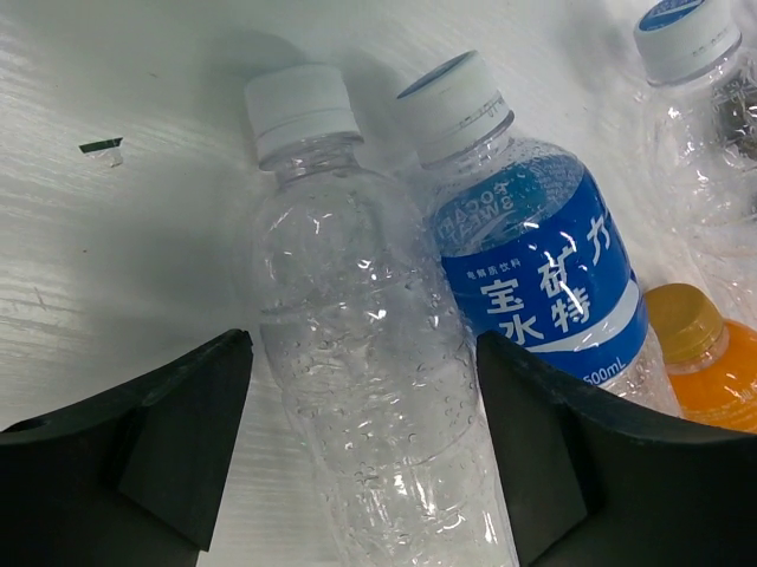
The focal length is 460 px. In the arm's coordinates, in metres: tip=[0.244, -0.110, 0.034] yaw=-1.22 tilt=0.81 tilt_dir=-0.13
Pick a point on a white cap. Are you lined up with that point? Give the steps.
White cap: at (453, 105)
Where the gripper would land if it went straight down: (343, 326)
Gap right in the image ≈ 0.022 m
Gap up in the image ≈ 0.071 m
Image right, in the arm's axes = (cos(yaw), sin(yaw)) = (cos(-1.22), sin(-1.22)) = (0.344, -0.939)
Image up, in the arm's axes = (-sin(yaw), cos(yaw)) = (0.939, 0.344)
Move = gap right × image right + gap up × image up = 0.022 × (0.344, -0.939) + 0.071 × (0.939, 0.344) = (0.074, 0.004) m
Target = tip + move = (0.244, -0.110) + (0.074, 0.004) = (0.318, -0.106) m
Length of the move = √(0.074² + 0.004²) = 0.074 m
Lined up (within 0.02 m)? 0.074 ≥ 0.02, so no
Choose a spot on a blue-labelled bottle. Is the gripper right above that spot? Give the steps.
Blue-labelled bottle: at (535, 259)
Where the gripper would land if it went straight down: (343, 326)
Gap right in the image ≈ 0.039 m
Gap up in the image ≈ 0.028 m
Image right, in the arm's axes = (cos(yaw), sin(yaw)) = (cos(-1.22), sin(-1.22)) = (0.344, -0.939)
Image up, in the arm's axes = (-sin(yaw), cos(yaw)) = (0.939, 0.344)
Move = gap right × image right + gap up × image up = 0.039 × (0.344, -0.939) + 0.028 × (0.939, 0.344) = (0.040, -0.027) m
Target = tip + move = (0.244, -0.110) + (0.040, -0.027) = (0.284, -0.137) m
Length of the move = √(0.040² + (-0.027)²) = 0.048 m
Lined up (within 0.02 m)? 0.048 ≥ 0.02, so no
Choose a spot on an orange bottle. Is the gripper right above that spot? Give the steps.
Orange bottle: at (707, 349)
Where the gripper would land if it went straight down: (343, 326)
Gap right in the image ≈ 0.175 m
Gap up in the image ≈ -0.026 m
Image right, in the arm's axes = (cos(yaw), sin(yaw)) = (cos(-1.22), sin(-1.22)) = (0.344, -0.939)
Image up, in the arm's axes = (-sin(yaw), cos(yaw)) = (0.939, 0.344)
Move = gap right × image right + gap up × image up = 0.175 × (0.344, -0.939) + (-0.026) × (0.939, 0.344) = (0.036, -0.173) m
Target = tip + move = (0.244, -0.110) + (0.036, -0.173) = (0.280, -0.283) m
Length of the move = √(0.036² + (-0.173)²) = 0.177 m
Lined up (within 0.02 m)? 0.177 ≥ 0.02, so no
